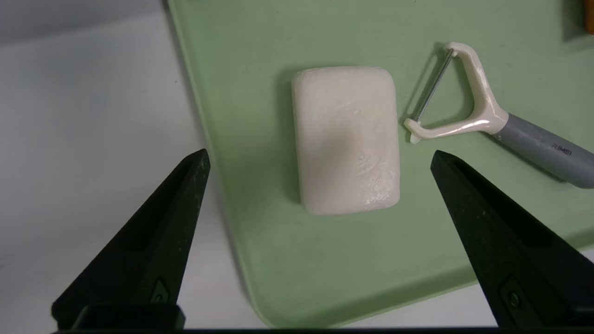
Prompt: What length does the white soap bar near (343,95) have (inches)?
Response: 3.4 in

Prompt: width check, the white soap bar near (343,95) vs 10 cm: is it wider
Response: no

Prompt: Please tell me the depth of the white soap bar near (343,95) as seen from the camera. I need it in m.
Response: 0.175 m

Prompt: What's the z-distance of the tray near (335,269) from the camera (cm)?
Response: 20.7 cm

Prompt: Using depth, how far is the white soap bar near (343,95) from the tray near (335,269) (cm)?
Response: 11.7 cm

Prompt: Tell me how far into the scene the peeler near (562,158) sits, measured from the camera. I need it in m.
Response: 0.195 m

